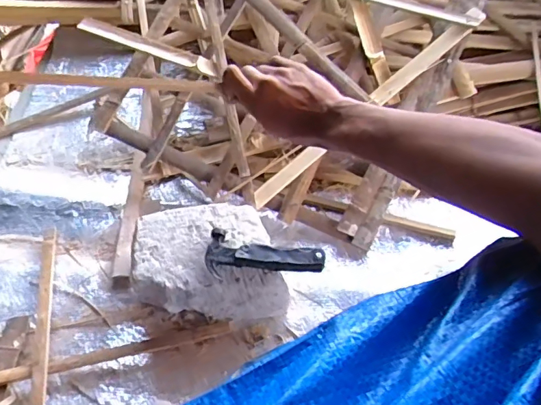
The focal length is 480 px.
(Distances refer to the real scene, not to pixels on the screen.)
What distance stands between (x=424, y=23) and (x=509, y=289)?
0.686 metres

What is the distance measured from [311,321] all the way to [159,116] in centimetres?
45.2

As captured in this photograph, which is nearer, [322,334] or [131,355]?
[322,334]

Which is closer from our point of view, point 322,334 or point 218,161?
point 322,334

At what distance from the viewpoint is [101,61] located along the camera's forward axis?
3.567ft

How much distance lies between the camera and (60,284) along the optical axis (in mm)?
732

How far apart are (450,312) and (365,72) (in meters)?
0.591

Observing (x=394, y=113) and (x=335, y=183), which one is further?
(x=335, y=183)

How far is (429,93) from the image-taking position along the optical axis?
2.612 feet

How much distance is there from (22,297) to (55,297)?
0.050m

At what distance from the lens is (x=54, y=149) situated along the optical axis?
0.934m

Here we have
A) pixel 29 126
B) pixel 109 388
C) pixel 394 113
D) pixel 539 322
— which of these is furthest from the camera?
pixel 29 126

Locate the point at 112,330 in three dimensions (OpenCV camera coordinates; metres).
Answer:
(-0.227, 0.185, 0.692)

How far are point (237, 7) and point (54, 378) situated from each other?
0.660m

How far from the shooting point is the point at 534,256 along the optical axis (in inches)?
11.50

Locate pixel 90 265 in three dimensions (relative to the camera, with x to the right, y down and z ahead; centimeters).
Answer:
(-28.5, 10.0, 75.9)

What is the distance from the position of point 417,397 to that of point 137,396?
1.625 ft

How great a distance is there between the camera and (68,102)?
994 millimetres

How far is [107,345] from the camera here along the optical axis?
683 millimetres

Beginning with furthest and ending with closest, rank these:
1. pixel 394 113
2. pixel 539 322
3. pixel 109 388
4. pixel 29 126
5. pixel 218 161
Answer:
pixel 29 126 → pixel 218 161 → pixel 109 388 → pixel 394 113 → pixel 539 322

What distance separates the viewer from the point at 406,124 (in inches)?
15.70

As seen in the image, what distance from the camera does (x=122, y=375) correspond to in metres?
0.649

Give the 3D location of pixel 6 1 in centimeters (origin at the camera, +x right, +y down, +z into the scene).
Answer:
(-62.0, -47.4, 112.9)
